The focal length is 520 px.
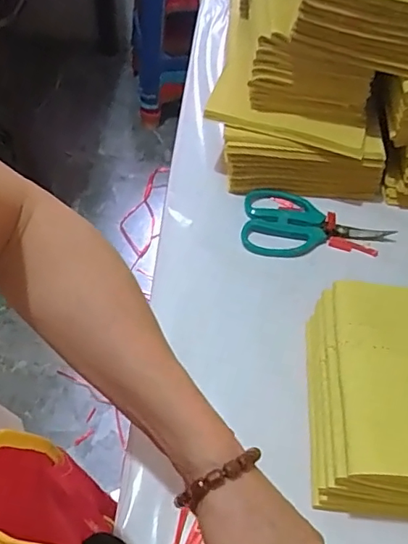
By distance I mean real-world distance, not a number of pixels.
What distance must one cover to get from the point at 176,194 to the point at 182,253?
8.8 centimetres

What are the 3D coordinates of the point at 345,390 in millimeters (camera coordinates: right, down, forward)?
(105, 88, 379)

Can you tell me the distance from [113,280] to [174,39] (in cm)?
164.3

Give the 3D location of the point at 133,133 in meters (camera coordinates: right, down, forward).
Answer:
(-0.281, -0.551, 2.128)

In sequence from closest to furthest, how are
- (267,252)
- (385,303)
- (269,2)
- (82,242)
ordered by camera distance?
(82,242) → (385,303) → (267,252) → (269,2)

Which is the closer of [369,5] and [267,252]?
[369,5]

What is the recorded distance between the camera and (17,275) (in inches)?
12.34

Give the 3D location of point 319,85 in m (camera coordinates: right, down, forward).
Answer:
(0.111, -0.177, 0.510)

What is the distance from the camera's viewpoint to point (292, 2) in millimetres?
576

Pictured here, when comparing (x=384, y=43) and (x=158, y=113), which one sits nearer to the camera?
(x=384, y=43)

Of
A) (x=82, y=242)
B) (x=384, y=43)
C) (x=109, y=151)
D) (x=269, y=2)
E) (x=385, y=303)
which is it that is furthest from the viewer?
(x=109, y=151)

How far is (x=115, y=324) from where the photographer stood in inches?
11.77

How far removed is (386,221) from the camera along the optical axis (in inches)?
21.87

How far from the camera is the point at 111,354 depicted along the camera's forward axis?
0.965 feet

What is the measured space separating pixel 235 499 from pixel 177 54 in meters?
1.763

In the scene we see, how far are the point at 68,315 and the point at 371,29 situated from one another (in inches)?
13.74

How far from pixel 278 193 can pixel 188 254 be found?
12.3 cm

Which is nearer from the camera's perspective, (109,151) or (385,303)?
(385,303)

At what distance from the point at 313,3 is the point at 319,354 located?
0.288 meters

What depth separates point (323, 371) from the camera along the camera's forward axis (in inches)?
15.85

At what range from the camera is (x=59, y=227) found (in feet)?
1.014

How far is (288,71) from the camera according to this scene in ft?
1.653

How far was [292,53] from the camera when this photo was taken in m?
0.488
